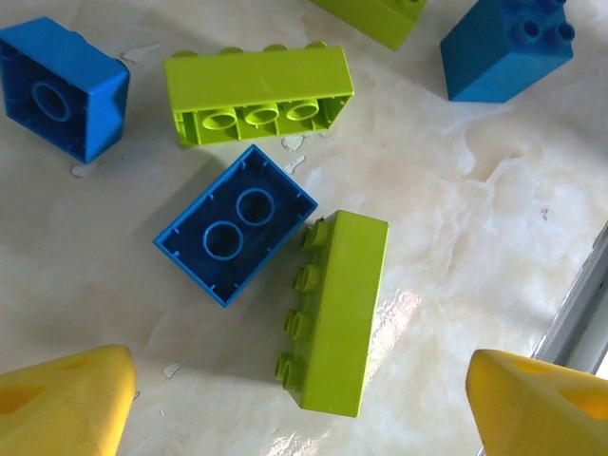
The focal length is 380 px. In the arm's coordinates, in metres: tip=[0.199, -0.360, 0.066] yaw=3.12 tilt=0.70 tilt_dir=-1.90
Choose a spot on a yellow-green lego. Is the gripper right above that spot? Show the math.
Yellow-green lego: pixel (321, 370)
Where the gripper would land: (267, 347)
Gap right in the image ≈ 0.012 m
Gap up in the image ≈ -0.004 m
Image right, in the arm's axes = (cos(yaw), sin(yaw)) = (cos(3.12), sin(3.12)) = (-1.000, 0.022)
Image up, in the arm's axes = (-sin(yaw), cos(yaw)) = (-0.022, -1.000)
Move = gap right · image right + gap up · image up = 0.012 · (-1.000, 0.022) + (-0.004) · (-0.022, -1.000) = (-0.012, 0.004) m
Target = tip + move = (0.199, -0.360) + (-0.012, 0.004) = (0.187, -0.356) m
Distance to move = √((-0.012)² + 0.004²) = 0.013 m
Lined up (within 0.02 m)? 0.013 < 0.02, so yes
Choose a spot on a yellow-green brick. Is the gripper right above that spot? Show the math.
Yellow-green brick: pixel (387, 21)
Where the gripper would land: (267, 347)
Gap right in the image ≈ 0.048 m
Gap up in the image ≈ 0.140 m
Image right, in the arm's axes = (cos(yaw), sin(yaw)) = (cos(3.12), sin(3.12)) = (-1.000, 0.022)
Image up, in the arm's axes = (-sin(yaw), cos(yaw)) = (-0.022, -1.000)
Move = gap right · image right + gap up · image up = 0.048 · (-1.000, 0.022) + 0.140 · (-0.022, -1.000) = (-0.051, -0.139) m
Target = tip + move = (0.199, -0.360) + (-0.051, -0.139) = (0.148, -0.499) m
Distance to move = √((-0.051)² + (-0.139)²) = 0.148 m
Lined up (within 0.02 m)? 0.148 ≥ 0.02, so no
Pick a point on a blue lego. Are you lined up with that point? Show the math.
Blue lego: pixel (66, 89)
Where the gripper would land: (267, 347)
Gap right in the image ≈ -0.070 m
Gap up in the image ≈ 0.081 m
Image right, in the arm's axes = (cos(yaw), sin(yaw)) = (cos(3.12), sin(3.12)) = (-1.000, 0.022)
Image up, in the arm's axes = (-sin(yaw), cos(yaw)) = (-0.022, -1.000)
Move = gap right · image right + gap up · image up = -0.070 · (-1.000, 0.022) + 0.081 · (-0.022, -1.000) = (0.068, -0.083) m
Target = tip + move = (0.199, -0.360) + (0.068, -0.083) = (0.267, -0.443) m
Distance to move = √(0.068² + (-0.083)²) = 0.107 m
Lined up (within 0.02 m)? 0.107 ≥ 0.02, so no
